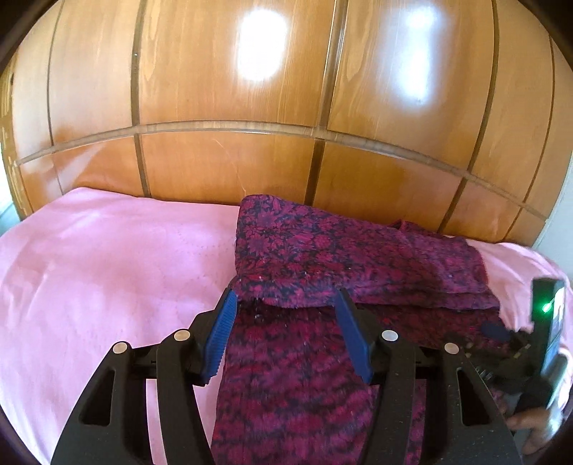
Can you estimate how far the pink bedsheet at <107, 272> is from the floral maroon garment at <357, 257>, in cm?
~33.0 cm
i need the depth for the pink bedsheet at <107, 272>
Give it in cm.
~23.2 cm
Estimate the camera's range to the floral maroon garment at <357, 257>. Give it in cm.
~23.7 cm
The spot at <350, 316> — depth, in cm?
~9.1 cm
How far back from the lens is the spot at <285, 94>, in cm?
~29.0 cm
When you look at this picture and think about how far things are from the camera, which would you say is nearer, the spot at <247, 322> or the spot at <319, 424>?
the spot at <319, 424>
